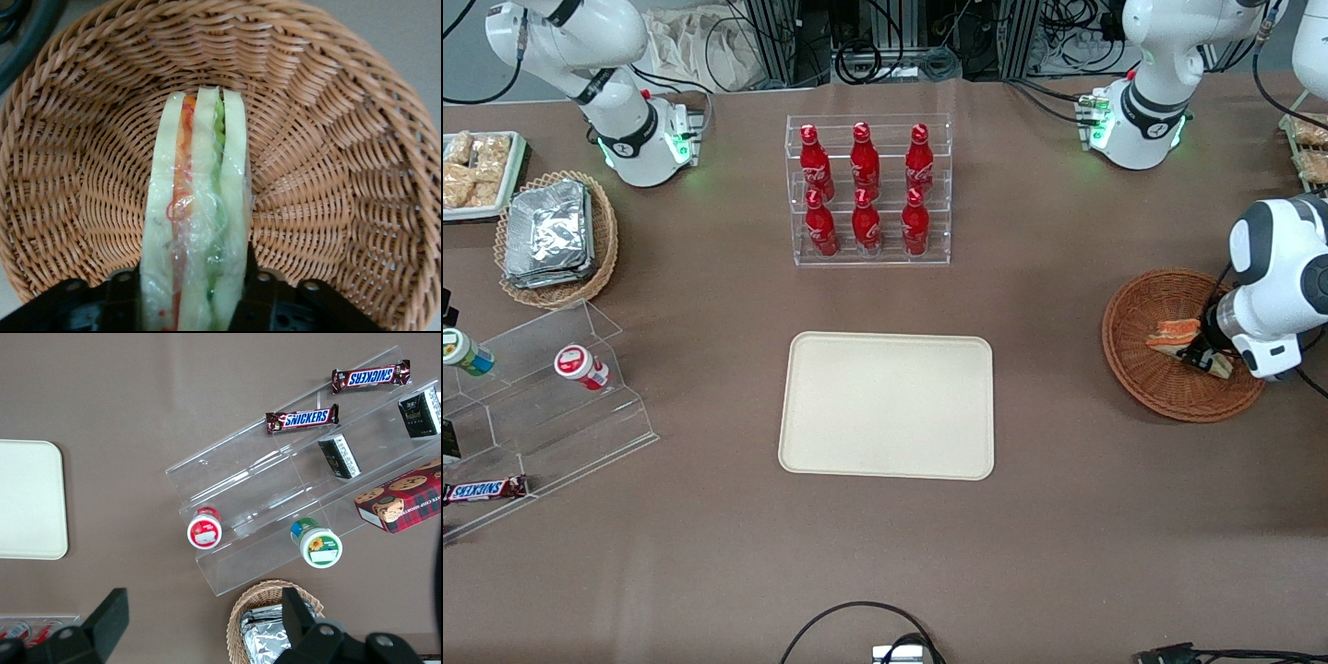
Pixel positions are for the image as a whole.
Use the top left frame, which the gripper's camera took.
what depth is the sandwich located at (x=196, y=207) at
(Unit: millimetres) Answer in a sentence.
The sandwich located at (x=196, y=207) is at a depth of 125 millimetres.
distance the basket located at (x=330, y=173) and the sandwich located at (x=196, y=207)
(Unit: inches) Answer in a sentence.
Between the basket located at (x=330, y=173) and the sandwich located at (x=196, y=207), the distance is 4.2 inches.
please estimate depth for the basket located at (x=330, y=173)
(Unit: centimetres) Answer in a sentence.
Seen from the camera, the basket located at (x=330, y=173) lies at a depth of 18.3 centimetres.
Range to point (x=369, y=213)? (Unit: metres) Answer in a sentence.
The range from the camera to point (x=369, y=213) is 0.178 metres.
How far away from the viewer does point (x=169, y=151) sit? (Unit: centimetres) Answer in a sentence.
Seen from the camera, point (x=169, y=151) lies at a depth of 13.6 centimetres.
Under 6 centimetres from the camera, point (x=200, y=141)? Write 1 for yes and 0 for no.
0
